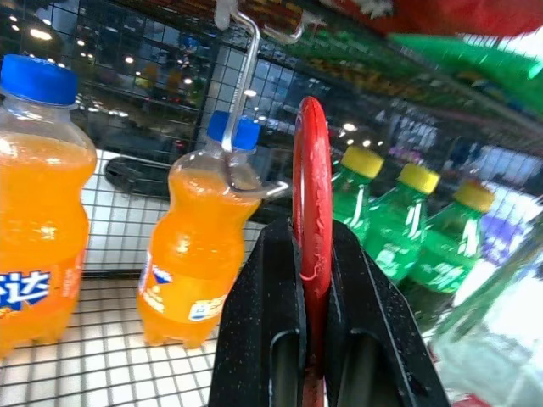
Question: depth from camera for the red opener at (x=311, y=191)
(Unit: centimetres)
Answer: 6

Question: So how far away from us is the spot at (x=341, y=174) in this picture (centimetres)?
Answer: 26

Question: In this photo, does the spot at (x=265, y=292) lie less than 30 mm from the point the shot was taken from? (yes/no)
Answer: no

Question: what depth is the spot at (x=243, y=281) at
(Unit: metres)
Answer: 0.07

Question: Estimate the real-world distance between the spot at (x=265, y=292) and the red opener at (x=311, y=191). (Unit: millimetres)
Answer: 21

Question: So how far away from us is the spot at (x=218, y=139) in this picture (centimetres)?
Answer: 20

